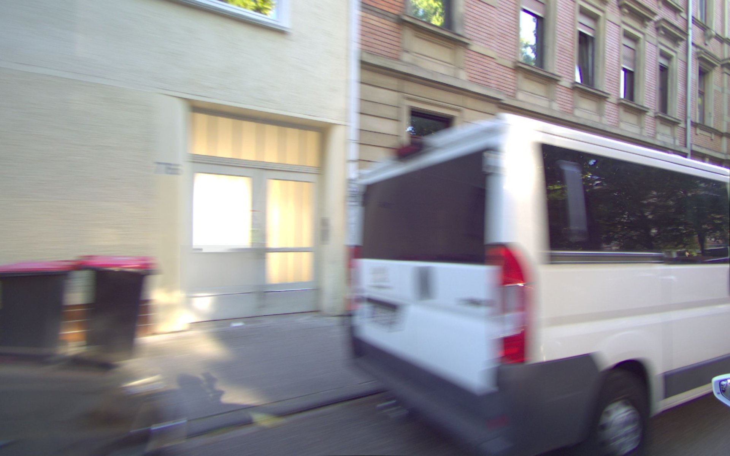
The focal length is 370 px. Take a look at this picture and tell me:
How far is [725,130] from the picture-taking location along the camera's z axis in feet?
48.2

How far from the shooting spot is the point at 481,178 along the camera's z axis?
2171 mm

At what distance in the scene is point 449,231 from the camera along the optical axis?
92.9 inches

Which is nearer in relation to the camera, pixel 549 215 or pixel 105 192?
pixel 549 215

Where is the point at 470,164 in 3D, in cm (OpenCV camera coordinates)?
(61, -38, 221)

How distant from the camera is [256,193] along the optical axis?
594 centimetres

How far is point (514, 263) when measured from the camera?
194cm

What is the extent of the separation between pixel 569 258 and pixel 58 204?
17.4ft

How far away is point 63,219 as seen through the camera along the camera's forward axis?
173 inches

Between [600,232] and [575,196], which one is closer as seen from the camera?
[575,196]

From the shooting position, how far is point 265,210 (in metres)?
6.05

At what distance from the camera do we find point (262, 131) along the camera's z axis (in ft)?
23.4

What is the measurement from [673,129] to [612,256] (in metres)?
14.1

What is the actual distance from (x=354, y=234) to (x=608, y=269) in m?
2.05

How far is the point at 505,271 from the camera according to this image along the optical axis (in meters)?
2.03

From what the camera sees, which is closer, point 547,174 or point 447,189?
point 547,174

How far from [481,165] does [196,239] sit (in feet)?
15.6

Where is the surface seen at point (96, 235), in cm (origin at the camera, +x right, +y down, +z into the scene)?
(-332, 6, 459)

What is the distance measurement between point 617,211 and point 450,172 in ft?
3.59

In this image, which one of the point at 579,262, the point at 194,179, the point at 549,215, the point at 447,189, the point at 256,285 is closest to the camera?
the point at 549,215

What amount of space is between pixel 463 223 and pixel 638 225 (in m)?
1.18

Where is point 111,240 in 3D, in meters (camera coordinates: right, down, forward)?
(-3.18, 0.12, 4.65)

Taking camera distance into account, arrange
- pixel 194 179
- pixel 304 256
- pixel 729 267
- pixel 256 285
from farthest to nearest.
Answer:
pixel 304 256, pixel 256 285, pixel 194 179, pixel 729 267
